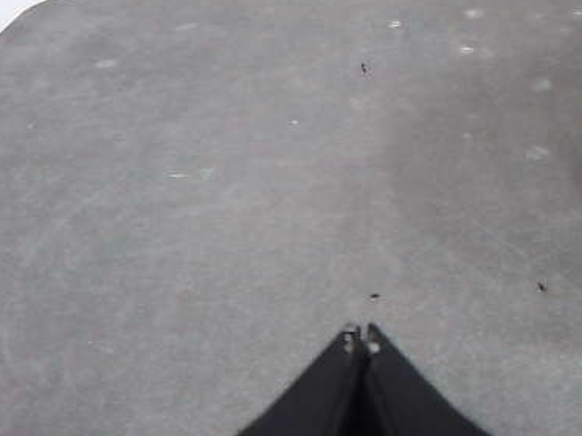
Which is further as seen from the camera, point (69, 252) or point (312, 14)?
point (312, 14)

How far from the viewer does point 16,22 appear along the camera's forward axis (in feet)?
2.396

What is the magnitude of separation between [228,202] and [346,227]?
73 mm

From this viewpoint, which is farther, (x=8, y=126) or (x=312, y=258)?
(x=8, y=126)

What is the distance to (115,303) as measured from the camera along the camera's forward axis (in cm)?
33.6

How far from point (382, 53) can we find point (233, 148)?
0.505 feet

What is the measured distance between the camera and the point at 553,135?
38.6cm

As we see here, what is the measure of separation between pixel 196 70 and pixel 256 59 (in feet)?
0.154

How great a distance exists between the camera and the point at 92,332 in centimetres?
32.2

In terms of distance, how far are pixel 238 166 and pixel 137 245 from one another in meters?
0.081

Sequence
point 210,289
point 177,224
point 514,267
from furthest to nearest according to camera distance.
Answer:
point 177,224 → point 210,289 → point 514,267

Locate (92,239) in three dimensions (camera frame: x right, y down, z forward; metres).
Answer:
(-0.103, 0.011, 0.383)

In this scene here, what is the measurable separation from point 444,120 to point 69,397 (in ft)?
0.848

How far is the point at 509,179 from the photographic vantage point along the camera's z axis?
0.360 meters

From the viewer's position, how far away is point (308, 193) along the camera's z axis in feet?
1.257

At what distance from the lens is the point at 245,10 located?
0.651 m

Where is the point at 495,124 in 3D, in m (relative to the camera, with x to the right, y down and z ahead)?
(0.121, -0.055, 0.407)

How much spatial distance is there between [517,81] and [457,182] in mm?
124

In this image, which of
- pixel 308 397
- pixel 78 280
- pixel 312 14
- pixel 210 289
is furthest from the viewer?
pixel 312 14

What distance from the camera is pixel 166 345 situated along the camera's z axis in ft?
1.005

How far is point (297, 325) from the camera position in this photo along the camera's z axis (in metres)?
0.301

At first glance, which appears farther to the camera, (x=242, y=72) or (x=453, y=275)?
(x=242, y=72)

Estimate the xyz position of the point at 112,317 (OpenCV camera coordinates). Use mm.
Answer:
(-80, 45, 328)
